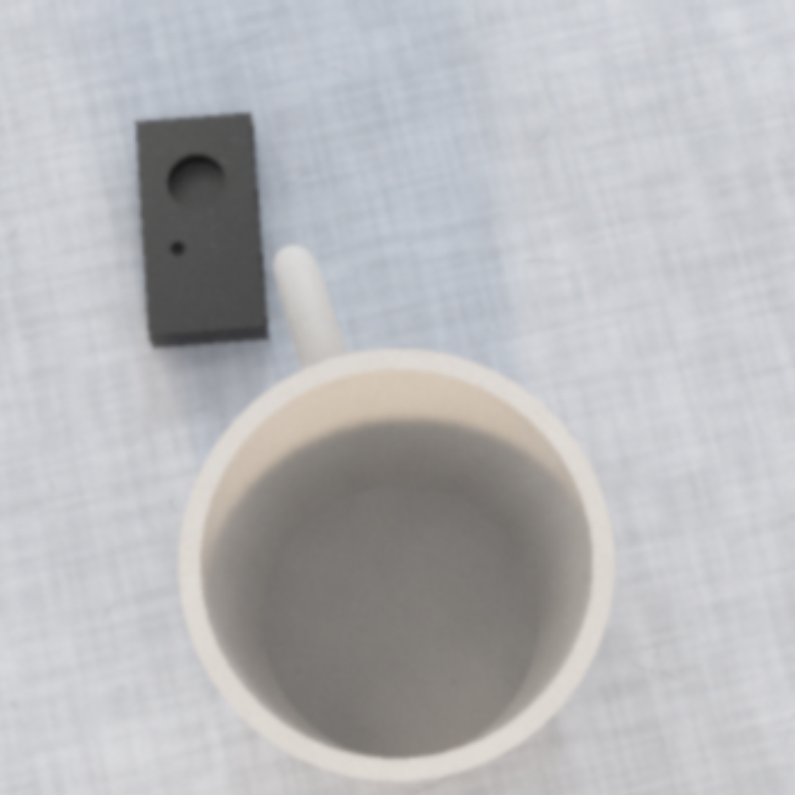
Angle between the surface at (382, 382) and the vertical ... 3°
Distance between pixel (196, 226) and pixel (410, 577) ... 0.111 m
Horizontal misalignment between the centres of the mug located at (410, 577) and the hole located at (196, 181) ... 0.131 m
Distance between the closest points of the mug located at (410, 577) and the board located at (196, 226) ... 0.021 m
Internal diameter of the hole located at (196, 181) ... 0.016 m
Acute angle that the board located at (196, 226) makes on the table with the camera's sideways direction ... 85°
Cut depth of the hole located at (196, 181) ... 0.008 m
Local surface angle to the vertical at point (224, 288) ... 90°
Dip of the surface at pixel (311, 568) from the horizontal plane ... 0°
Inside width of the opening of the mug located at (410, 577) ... 0.086 m
